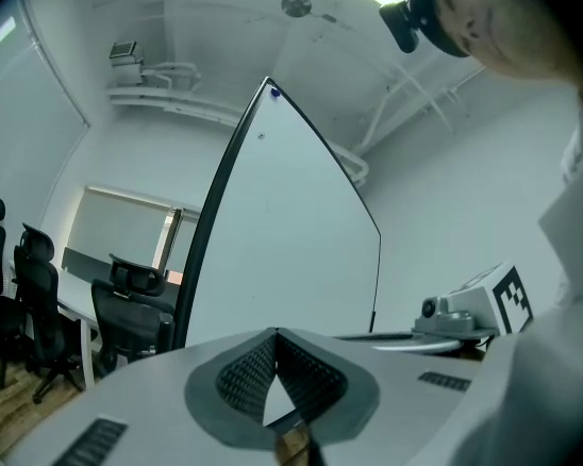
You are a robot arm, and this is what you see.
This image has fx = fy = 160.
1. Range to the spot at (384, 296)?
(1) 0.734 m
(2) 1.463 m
2
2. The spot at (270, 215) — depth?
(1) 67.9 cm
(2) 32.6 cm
2
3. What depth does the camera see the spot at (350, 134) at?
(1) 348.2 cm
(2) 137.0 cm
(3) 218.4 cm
3
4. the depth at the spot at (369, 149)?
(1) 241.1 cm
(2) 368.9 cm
1
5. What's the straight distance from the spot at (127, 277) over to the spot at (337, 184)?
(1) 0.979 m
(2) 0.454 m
1
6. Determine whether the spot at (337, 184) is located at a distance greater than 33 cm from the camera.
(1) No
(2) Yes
2
